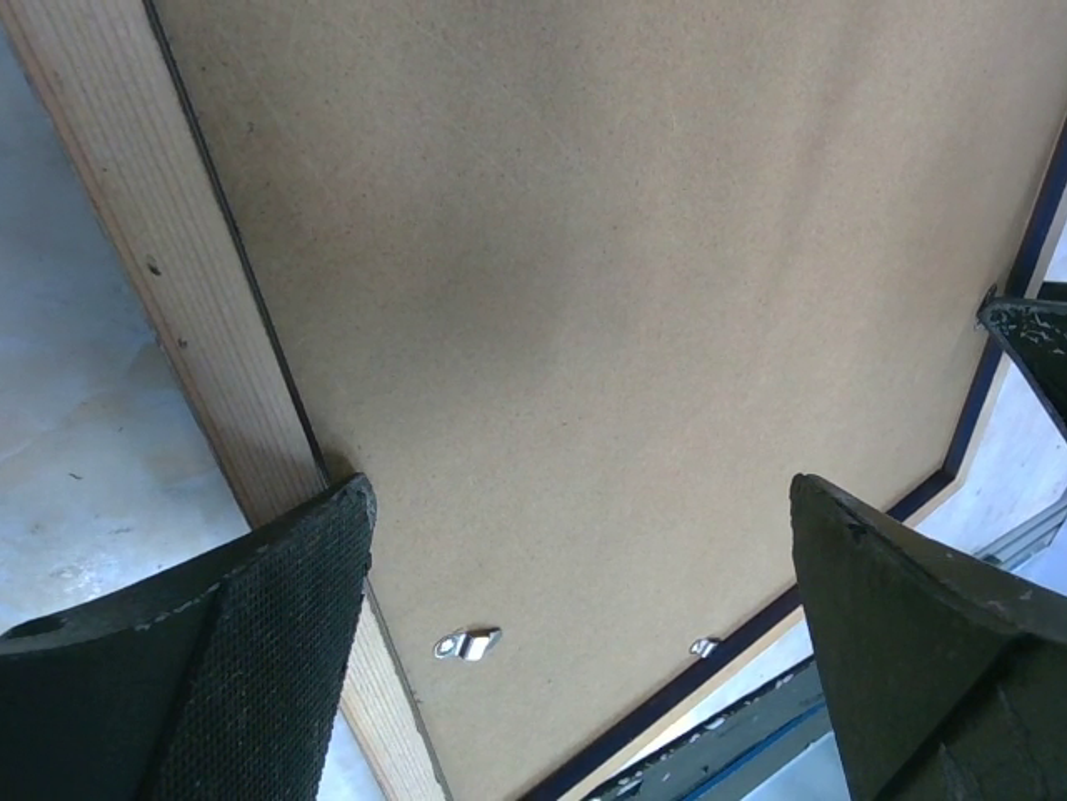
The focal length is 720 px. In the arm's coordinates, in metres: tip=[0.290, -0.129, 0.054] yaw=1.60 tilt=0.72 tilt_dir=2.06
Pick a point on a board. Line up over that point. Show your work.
Board: at (614, 251)
Spot straight below the gripper: (502, 427)
Offset right in the picture ~ 0.031 m
Offset up in the picture ~ 0.037 m
Picture right, in the arm's axes = (cos(yaw), sin(yaw)) = (cos(1.60), sin(1.60)) = (-0.029, 1.000)
Picture up, in the arm's axes = (-sin(yaw), cos(yaw)) = (-1.000, -0.029)
Move = offset right * picture right + offset up * picture up = 0.031 * (-0.029, 1.000) + 0.037 * (-1.000, -0.029) = (-0.038, 0.030) m
New position = tip + move = (0.290, -0.129) + (-0.038, 0.030) = (0.252, -0.099) m
Length of the move = sqrt((-0.038)**2 + 0.030**2) = 0.048 m
Lined up before moving (within 0.02 m)? 0.048 >= 0.02, so no
